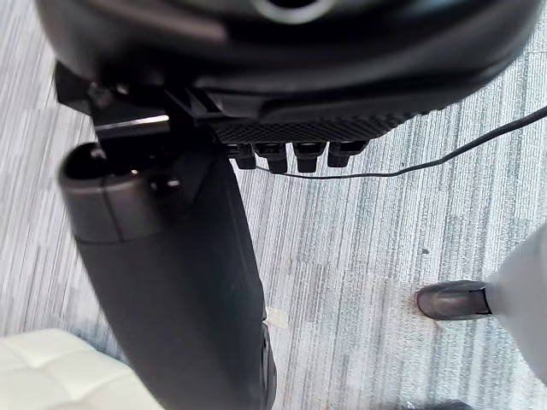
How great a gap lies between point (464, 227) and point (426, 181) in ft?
0.396

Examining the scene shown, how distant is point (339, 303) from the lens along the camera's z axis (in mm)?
594

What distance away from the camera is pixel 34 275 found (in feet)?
3.453

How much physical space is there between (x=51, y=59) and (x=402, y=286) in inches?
74.66

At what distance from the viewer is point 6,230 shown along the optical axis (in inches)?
47.55

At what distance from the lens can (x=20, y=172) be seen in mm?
1235

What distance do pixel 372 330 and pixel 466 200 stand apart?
0.343 m

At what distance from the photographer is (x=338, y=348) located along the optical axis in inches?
22.91

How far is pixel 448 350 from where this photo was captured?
512 millimetres

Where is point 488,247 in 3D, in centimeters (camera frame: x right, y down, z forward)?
(41.9, 7.4, 51.5)

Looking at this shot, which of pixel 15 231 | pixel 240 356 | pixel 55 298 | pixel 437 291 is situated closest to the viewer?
pixel 240 356

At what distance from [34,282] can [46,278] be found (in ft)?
0.298

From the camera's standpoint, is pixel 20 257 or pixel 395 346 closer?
pixel 395 346

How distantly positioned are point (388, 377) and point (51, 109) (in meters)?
1.704

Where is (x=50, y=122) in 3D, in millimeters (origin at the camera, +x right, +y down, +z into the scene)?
(-1084, -417, 1201)

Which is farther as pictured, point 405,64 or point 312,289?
point 312,289

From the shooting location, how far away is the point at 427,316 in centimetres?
53.3

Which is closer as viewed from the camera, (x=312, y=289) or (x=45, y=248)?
(x=312, y=289)

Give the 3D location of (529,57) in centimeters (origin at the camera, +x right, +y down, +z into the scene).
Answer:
(54.1, -33.2, 53.9)

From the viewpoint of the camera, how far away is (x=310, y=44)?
0.037m

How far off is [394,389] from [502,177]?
1.616 ft

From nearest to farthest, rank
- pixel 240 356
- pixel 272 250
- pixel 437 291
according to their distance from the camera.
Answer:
pixel 240 356, pixel 437 291, pixel 272 250

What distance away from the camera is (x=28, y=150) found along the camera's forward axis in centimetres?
124.0
